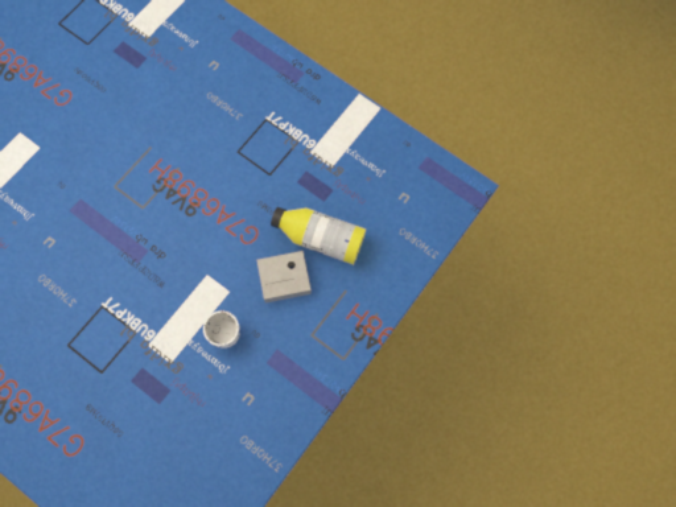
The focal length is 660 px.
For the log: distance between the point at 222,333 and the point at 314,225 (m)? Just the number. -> 0.200
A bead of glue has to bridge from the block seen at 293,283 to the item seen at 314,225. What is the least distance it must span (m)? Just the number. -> 0.007
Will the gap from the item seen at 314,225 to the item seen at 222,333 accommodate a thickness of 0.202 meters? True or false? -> false
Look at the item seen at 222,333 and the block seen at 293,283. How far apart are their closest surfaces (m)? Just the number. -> 0.048
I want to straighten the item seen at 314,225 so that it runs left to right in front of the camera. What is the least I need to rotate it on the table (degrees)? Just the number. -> 20
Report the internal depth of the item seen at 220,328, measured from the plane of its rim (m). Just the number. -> 0.041
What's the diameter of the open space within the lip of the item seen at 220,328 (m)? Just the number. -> 0.043
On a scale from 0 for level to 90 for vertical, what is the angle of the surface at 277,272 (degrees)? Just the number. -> 0
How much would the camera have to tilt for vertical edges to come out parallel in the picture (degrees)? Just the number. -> 73
